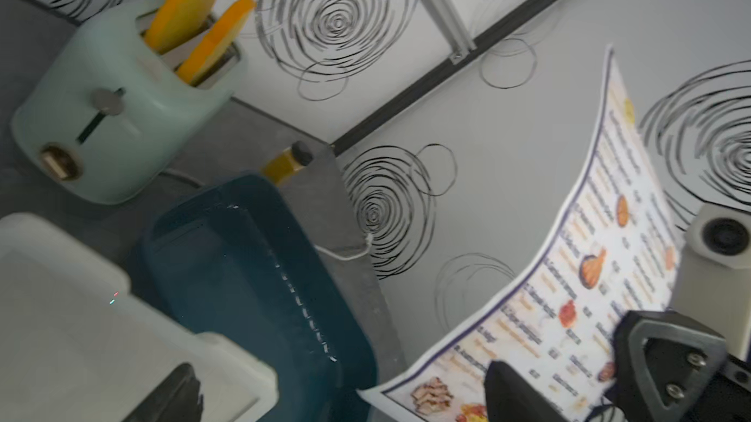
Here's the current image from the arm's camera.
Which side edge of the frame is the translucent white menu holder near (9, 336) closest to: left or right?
left
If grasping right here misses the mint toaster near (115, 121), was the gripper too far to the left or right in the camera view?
right
